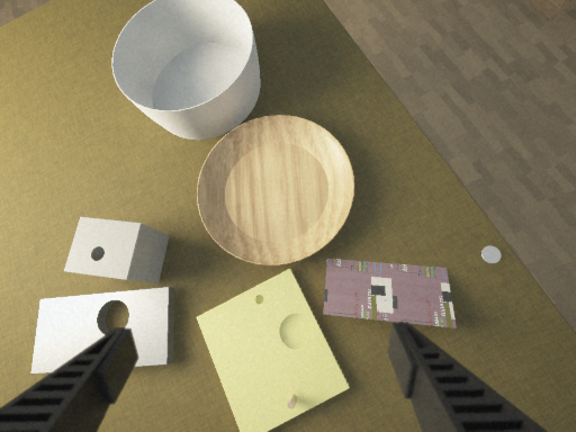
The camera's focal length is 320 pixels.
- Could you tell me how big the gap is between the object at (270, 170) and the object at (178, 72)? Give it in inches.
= 0.5
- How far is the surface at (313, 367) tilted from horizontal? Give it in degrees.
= 0
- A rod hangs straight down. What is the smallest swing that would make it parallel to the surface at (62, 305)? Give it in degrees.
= 90
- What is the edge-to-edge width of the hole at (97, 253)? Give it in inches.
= 0.7
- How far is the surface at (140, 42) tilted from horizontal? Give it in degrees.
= 86
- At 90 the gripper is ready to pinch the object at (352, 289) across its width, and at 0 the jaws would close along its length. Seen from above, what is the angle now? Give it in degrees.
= 7
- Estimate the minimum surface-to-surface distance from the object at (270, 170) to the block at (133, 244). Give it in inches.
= 2.2
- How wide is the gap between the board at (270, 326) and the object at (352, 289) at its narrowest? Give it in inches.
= 0.4
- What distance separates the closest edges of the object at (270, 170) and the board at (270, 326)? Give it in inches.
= 0.5
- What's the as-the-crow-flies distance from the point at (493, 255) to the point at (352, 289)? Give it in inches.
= 6.7
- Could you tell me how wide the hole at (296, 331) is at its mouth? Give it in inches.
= 1.6
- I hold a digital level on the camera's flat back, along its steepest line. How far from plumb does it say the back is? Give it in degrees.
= 73
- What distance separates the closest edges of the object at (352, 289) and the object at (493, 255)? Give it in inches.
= 1.7
